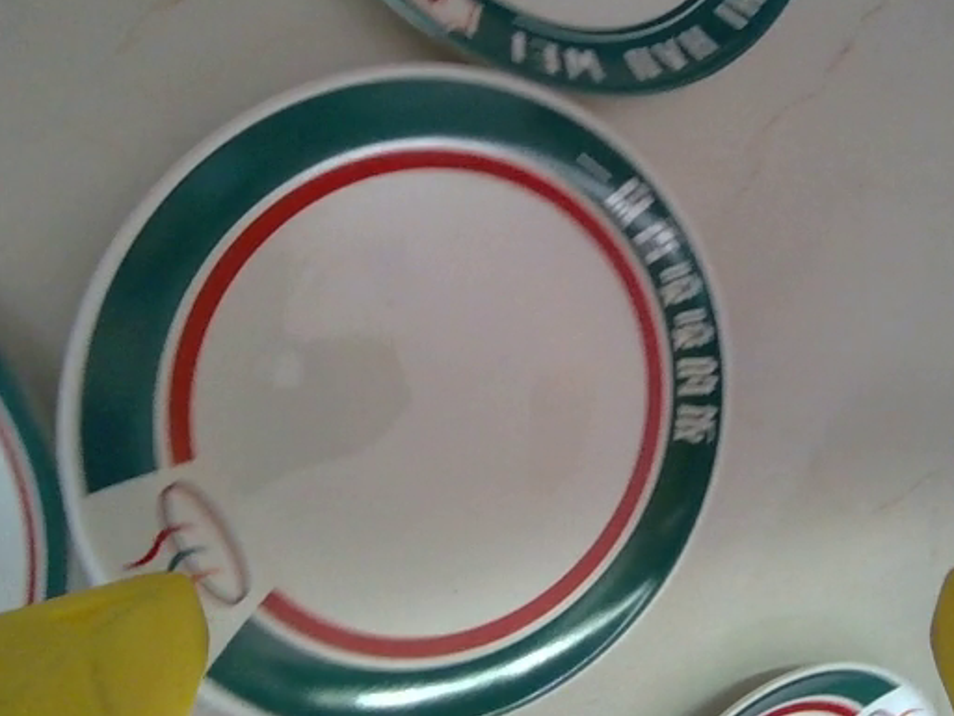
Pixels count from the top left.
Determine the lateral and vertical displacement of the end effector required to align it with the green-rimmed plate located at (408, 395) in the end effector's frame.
left by 4.4 cm, then down by 3.3 cm
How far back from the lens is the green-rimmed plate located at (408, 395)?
around 20.6 cm
